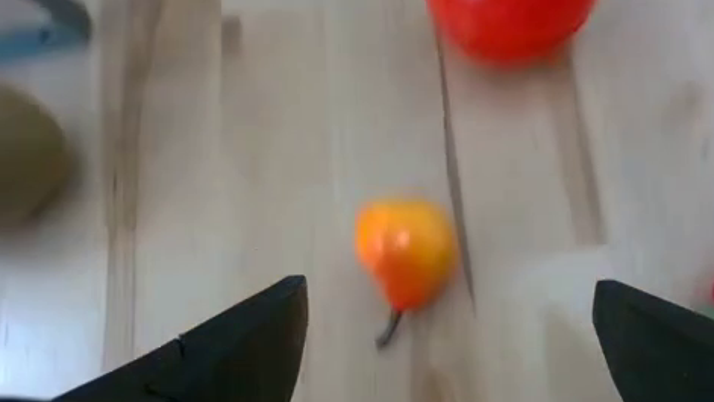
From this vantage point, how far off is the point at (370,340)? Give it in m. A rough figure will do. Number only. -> 0.16
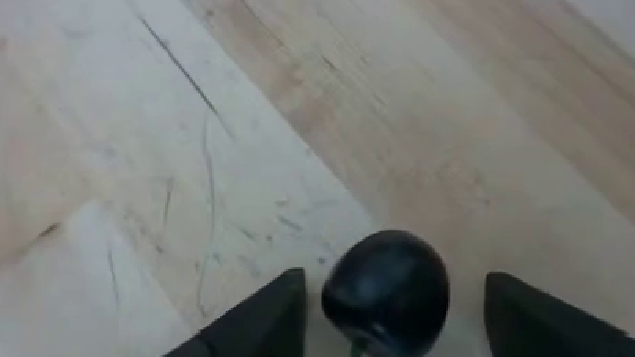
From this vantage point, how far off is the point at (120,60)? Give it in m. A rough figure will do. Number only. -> 0.13
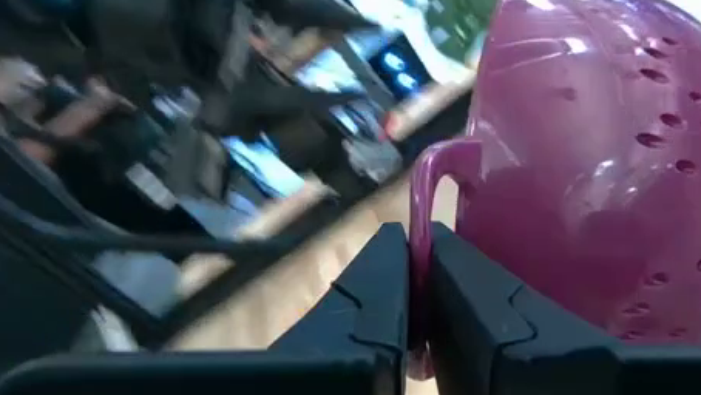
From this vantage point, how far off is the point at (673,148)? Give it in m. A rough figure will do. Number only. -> 0.10
